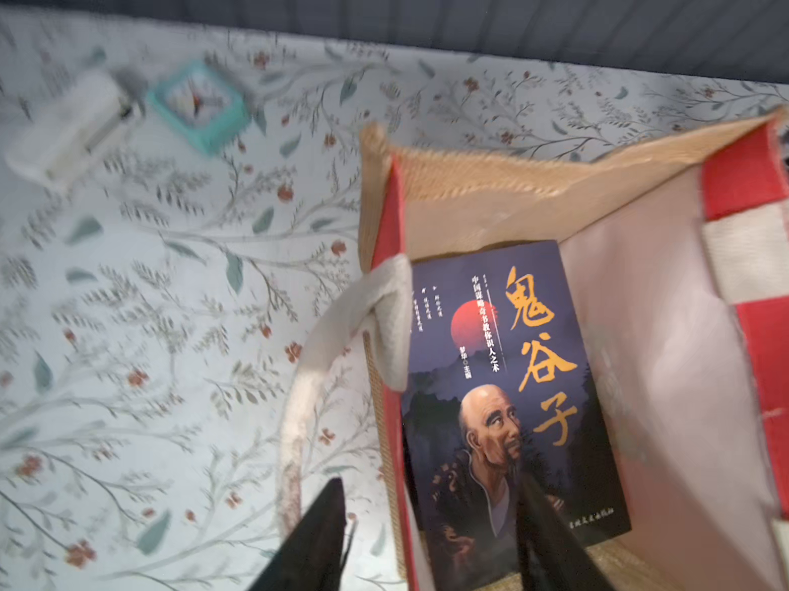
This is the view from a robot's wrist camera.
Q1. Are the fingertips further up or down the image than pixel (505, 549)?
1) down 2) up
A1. 2

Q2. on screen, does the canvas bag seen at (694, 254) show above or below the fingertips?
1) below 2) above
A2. 2

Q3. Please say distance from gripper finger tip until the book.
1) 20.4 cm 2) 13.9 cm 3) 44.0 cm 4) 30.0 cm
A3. 2

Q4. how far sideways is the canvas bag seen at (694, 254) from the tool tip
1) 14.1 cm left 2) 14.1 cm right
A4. 2

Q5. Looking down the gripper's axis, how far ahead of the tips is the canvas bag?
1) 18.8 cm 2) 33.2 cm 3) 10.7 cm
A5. 3

